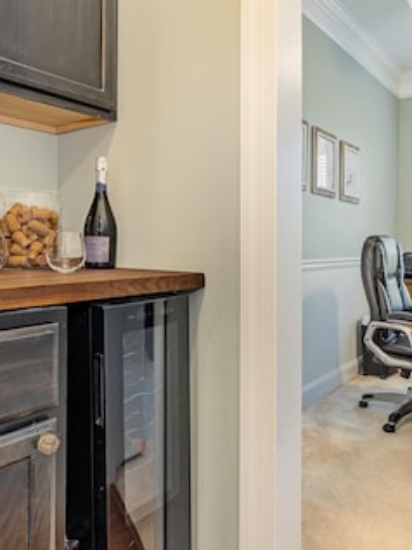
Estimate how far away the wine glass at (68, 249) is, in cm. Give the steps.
Edge pixels: (65, 230), (65, 273)
Real size ~ 11.0 cm
Size in pixels = 273 - 230 = 43 px
Focal length ~ 470 px
Distance = focal length * real size / size in pixels = 470 * 11.0 / 43 = 120.2 cm
